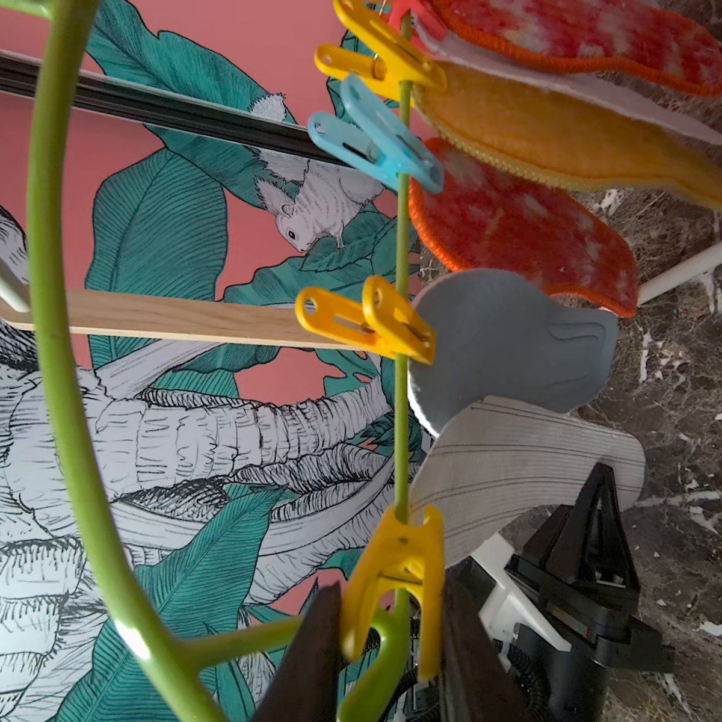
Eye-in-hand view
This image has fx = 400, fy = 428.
Operator: Of the statements the lowest yellow peg at <401, 574> is nearer or the striped insole at <513, 462> is nearer, regarding closeness to the lens, which one holds?
Robot: the lowest yellow peg is nearer
Operator: Suppose the lowest yellow peg at <401, 574> is pushed on its right side, camera view. Does it slide toward the striped insole at <513, 462>?
Robot: no
Operator: Should a gripper that must stay clear of the striped insole at <513, 462> avoid moving left from the lowest yellow peg at <401, 574>, as seen by the camera?
Robot: no
